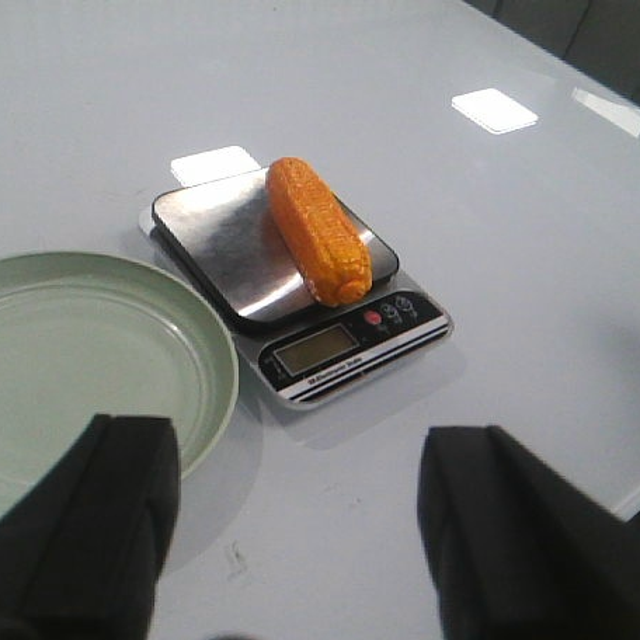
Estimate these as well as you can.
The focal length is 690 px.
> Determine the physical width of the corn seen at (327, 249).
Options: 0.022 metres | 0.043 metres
0.043 metres
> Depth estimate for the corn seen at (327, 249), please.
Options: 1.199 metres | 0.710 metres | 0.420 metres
0.420 metres
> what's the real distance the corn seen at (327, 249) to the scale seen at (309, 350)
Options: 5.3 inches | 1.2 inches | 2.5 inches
2.5 inches
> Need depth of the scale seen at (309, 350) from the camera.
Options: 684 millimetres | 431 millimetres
431 millimetres
